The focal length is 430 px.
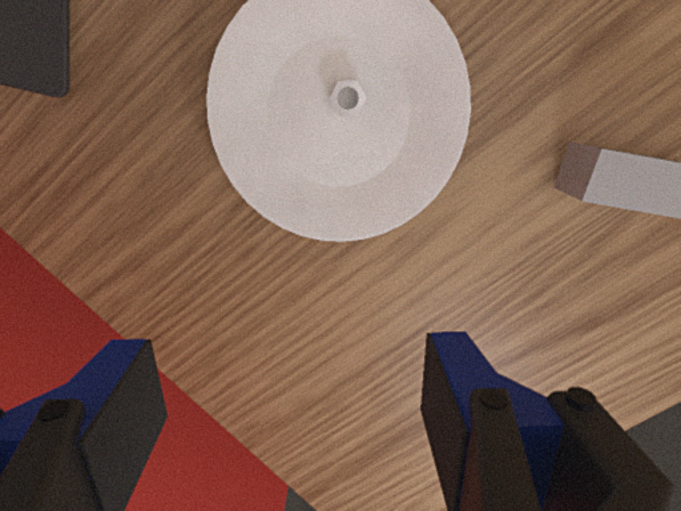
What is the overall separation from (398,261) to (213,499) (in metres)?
0.514

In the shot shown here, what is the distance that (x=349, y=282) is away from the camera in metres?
0.417

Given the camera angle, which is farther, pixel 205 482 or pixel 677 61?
pixel 205 482

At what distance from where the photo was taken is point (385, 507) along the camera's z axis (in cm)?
52.1

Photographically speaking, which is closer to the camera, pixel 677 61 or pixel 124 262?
pixel 677 61

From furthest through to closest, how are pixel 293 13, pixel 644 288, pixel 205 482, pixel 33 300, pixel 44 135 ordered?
pixel 205 482 > pixel 33 300 > pixel 644 288 > pixel 44 135 > pixel 293 13

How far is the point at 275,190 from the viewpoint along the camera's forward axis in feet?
1.223

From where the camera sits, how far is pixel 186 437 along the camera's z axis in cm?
69.4

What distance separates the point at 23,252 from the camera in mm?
656

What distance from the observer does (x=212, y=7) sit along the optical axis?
33.6cm

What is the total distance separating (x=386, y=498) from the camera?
20.31 inches

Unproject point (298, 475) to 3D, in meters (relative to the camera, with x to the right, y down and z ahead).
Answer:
(-0.049, 0.259, 0.506)

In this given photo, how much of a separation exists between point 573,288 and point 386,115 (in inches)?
9.60

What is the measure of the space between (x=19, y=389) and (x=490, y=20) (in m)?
0.648

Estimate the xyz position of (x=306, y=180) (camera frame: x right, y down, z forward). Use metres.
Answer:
(-0.030, -0.066, 0.378)

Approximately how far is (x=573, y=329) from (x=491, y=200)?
0.535ft

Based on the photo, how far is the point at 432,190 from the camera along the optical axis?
1.184 ft
